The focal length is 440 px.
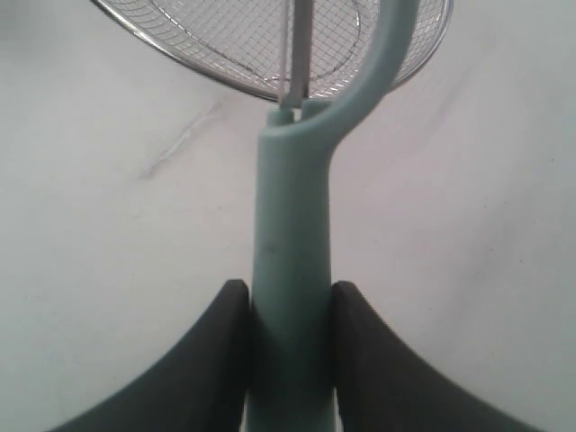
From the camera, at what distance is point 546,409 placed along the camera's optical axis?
1.003ft

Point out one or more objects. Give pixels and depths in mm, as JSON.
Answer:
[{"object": "peeler", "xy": [292, 234], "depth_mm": 104}, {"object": "basket", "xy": [226, 74], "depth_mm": 260}]

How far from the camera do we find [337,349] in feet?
0.34

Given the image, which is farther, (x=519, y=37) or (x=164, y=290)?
(x=519, y=37)

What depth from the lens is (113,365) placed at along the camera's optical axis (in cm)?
27.7

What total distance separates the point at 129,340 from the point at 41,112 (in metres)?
0.17

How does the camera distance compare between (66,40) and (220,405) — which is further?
(66,40)

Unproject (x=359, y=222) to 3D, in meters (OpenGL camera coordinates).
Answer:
(0.052, -0.019, -0.319)

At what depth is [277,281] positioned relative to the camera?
0.10 m

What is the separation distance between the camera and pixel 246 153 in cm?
31.9

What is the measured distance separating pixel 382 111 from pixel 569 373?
22.8cm

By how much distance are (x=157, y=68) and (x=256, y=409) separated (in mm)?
277

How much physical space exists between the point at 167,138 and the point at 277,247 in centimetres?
23.1

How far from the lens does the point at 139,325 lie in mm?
284

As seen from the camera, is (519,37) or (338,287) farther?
(519,37)

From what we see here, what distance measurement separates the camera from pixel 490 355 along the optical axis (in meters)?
0.31

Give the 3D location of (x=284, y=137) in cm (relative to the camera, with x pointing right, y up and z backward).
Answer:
(0.0, 1.4, -10.7)

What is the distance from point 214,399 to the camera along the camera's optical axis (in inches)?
2.73
